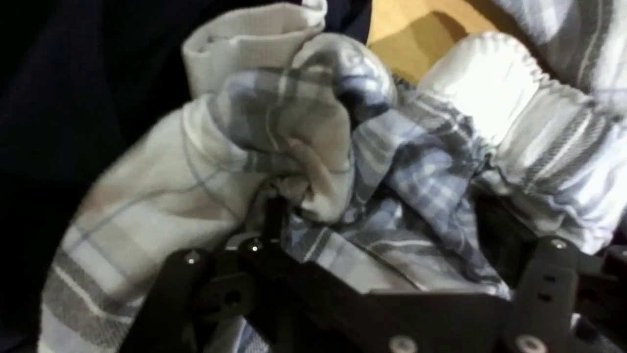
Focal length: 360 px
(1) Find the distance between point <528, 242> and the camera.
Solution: 0.13 m
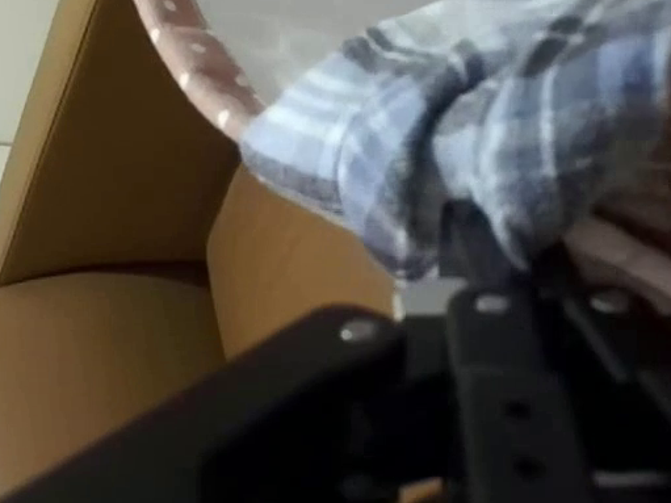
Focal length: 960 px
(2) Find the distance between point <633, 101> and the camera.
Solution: 0.13 m
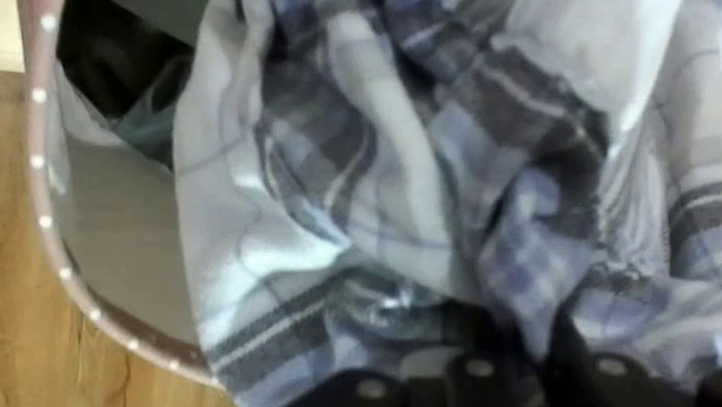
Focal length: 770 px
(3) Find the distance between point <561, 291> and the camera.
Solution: 0.14 m
